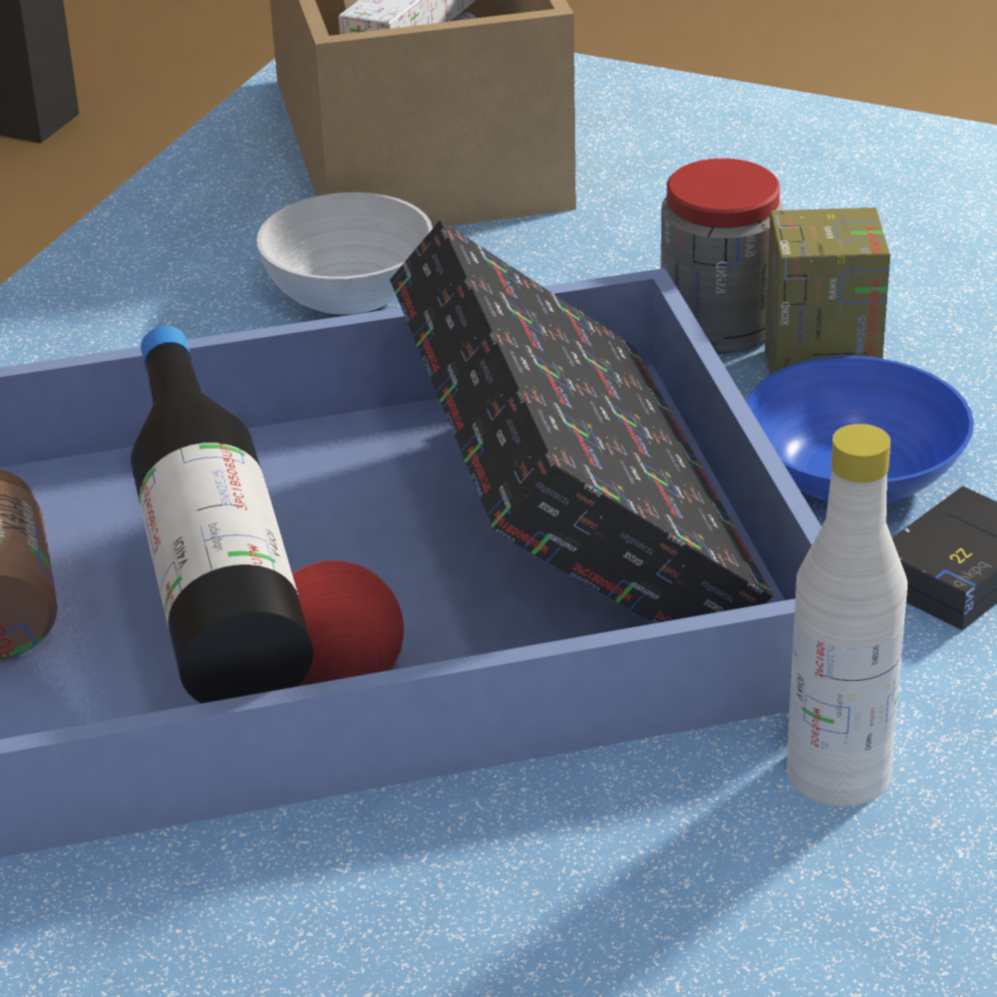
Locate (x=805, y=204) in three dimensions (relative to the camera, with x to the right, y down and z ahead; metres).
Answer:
(0.246, -0.236, 1.960)

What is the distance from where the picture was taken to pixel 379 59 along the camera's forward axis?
1.853 metres

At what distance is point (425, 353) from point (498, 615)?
0.173 metres

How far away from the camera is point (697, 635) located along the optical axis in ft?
4.600

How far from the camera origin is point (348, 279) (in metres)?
1.782

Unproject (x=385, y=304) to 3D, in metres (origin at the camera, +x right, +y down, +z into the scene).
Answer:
(-0.085, -0.146, 1.832)

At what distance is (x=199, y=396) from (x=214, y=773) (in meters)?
0.255

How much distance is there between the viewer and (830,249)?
1.668m

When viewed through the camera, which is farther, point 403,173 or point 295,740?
point 403,173

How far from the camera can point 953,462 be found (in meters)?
1.589

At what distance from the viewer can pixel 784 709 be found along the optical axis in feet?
4.762

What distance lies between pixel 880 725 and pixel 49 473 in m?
0.627

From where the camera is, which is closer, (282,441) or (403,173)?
(282,441)

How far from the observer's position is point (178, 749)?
4.453 feet

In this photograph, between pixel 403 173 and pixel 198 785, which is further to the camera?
pixel 403 173

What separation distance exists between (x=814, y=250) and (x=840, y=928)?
1.769ft

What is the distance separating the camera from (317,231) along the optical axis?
1891 millimetres
